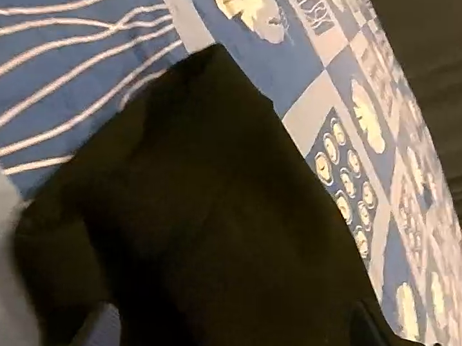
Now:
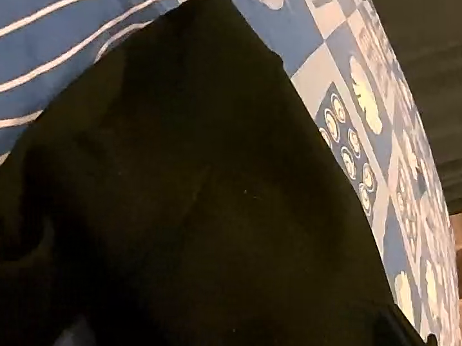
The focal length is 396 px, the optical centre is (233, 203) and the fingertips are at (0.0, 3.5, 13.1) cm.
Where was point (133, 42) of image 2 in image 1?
[150, 92]
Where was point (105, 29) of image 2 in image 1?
[126, 81]
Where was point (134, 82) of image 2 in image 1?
[153, 127]
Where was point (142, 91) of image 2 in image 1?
[160, 134]
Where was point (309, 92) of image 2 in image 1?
[308, 120]
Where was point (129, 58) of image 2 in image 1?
[149, 109]
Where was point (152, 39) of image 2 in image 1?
[164, 90]
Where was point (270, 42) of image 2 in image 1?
[265, 85]
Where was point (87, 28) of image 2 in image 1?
[112, 81]
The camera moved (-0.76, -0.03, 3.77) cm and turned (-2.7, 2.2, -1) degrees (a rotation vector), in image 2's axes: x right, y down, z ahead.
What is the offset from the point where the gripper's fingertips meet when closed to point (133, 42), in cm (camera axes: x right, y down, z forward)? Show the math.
Match in image 1: (150, 92)
Lens distortion: too large to triangulate
Depth ≈ 14.6 cm
Right of the camera ≈ -4.0 cm
Down from the camera ≈ -6.5 cm
From the fingertips = (right, down, depth) − fingertips = (-4.0, -6.5, 14.6) − (0.0, 3.5, 13.1) = (-4.0, -10.0, 1.5) cm
Between the fingers? no
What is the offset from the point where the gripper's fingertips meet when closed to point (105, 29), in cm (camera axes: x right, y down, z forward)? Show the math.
Match in image 1: (126, 81)
Lens distortion: too large to triangulate
Depth ≈ 14.5 cm
Right of the camera ≈ -5.2 cm
Down from the camera ≈ -7.1 cm
From the fingertips = (right, down, depth) − fingertips = (-5.2, -7.1, 14.5) − (0.0, 3.5, 13.1) = (-5.2, -10.6, 1.4) cm
Between the fingers? no
